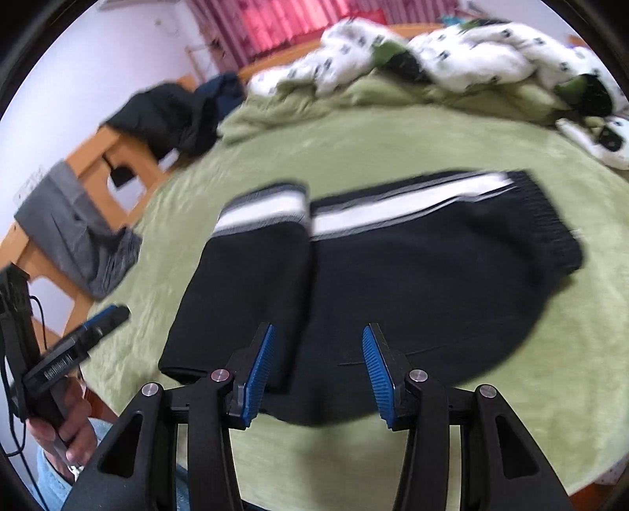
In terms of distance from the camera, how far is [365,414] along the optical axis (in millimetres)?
175

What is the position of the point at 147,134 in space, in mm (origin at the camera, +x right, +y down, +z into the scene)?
(-644, -498, 632)

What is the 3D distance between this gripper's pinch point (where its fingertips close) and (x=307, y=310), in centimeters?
11.0

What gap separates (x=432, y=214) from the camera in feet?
0.81

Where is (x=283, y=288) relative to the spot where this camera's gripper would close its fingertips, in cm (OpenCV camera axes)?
(-3.6, -1.6, 10.7)

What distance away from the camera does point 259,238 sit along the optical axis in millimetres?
274

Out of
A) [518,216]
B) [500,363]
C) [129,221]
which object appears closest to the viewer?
[500,363]

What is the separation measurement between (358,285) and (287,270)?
74 mm

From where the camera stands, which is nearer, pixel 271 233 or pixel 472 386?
pixel 472 386

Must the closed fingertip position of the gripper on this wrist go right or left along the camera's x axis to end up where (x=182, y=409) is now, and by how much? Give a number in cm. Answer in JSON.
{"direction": "left", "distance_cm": 4.6}

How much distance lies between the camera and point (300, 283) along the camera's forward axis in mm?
239

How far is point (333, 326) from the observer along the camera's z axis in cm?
22.2

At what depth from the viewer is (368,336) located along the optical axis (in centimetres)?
11.0

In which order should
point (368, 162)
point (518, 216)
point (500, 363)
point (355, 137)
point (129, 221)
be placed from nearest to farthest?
point (500, 363), point (518, 216), point (368, 162), point (355, 137), point (129, 221)

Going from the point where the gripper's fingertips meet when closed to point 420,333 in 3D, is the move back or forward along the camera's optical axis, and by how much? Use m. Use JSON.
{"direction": "forward", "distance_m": 0.064}

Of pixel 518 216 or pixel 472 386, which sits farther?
pixel 518 216

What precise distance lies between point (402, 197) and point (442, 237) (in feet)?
0.26

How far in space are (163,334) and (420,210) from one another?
0.40 metres

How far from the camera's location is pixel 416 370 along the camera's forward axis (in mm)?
77

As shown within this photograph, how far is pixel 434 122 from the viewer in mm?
442

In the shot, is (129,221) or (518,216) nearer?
(518,216)

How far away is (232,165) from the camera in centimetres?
63.9

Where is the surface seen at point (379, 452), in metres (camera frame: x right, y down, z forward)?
(0.049, 0.150, 0.151)

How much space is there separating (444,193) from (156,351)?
452 mm

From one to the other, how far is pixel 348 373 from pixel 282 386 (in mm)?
58

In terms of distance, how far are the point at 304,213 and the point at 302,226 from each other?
24 mm

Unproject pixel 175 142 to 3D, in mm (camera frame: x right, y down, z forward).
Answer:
(-562, -486, 729)
